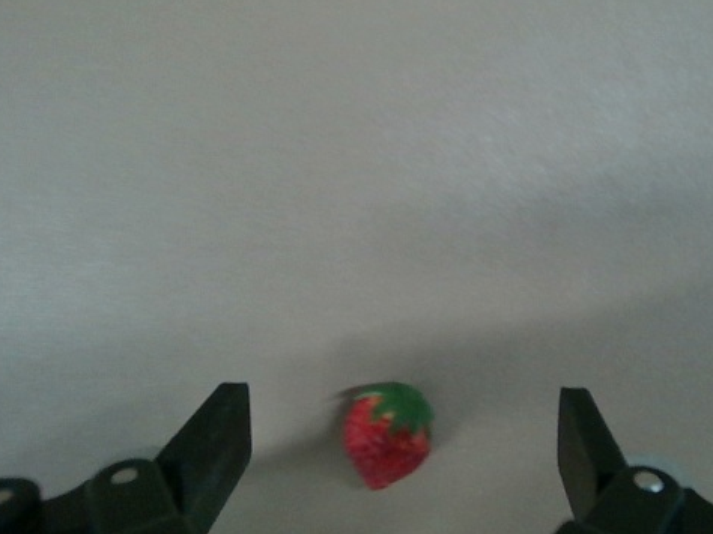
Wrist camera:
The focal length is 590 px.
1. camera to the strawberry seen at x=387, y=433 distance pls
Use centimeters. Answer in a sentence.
From the viewpoint of this photo, the strawberry seen at x=387, y=433 is 19.4 cm away.
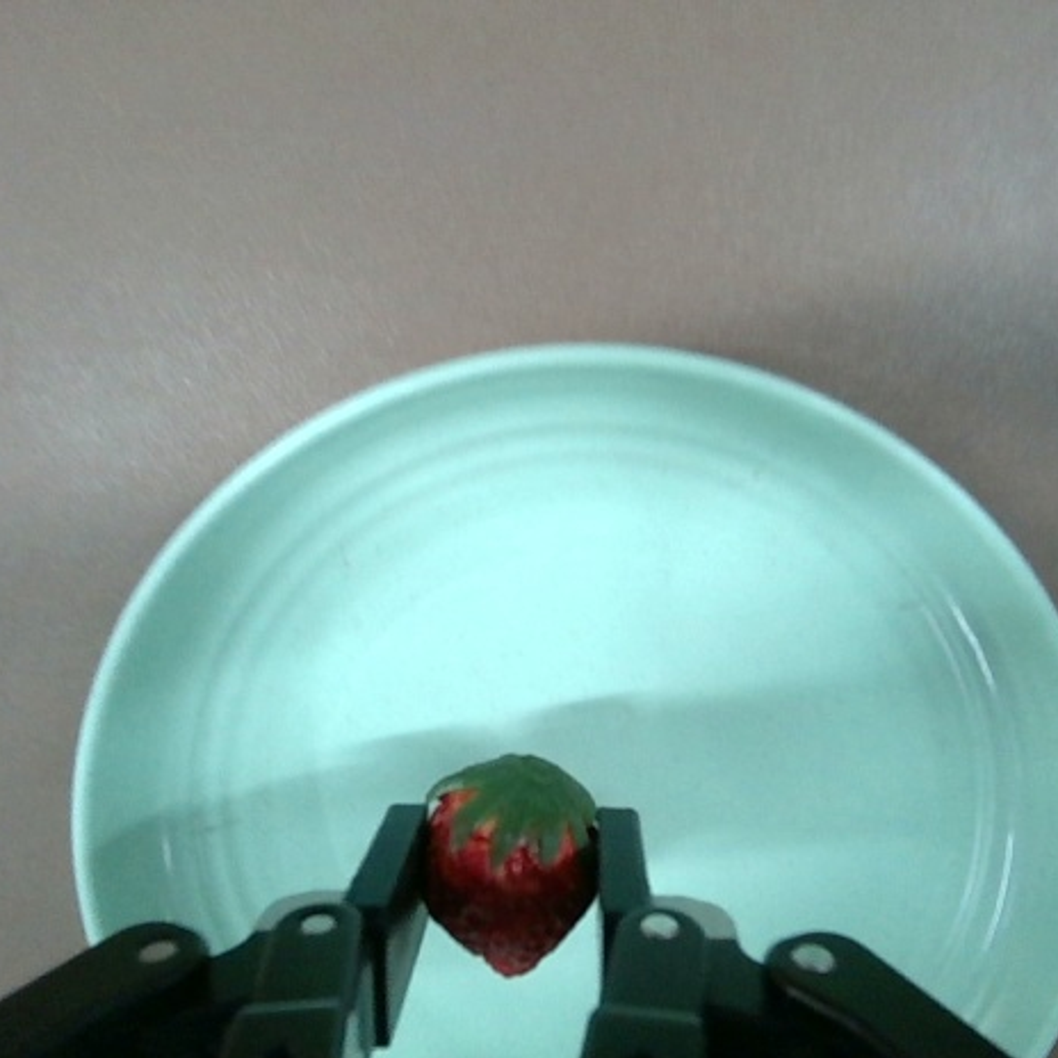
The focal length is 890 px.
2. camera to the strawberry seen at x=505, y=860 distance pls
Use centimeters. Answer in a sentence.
From the viewpoint of this photo, the strawberry seen at x=505, y=860 is 13.9 cm away.
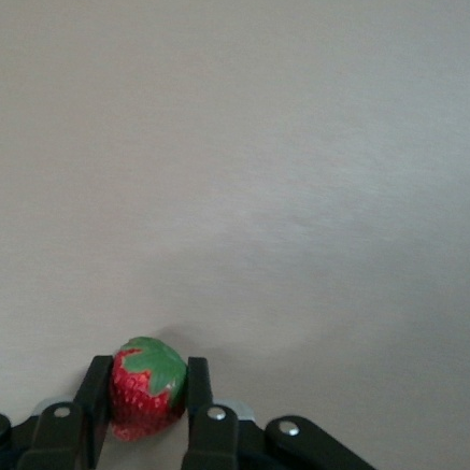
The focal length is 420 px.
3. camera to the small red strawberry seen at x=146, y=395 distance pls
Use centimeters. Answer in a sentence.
From the viewpoint of this photo, the small red strawberry seen at x=146, y=395 is 13.4 cm away.
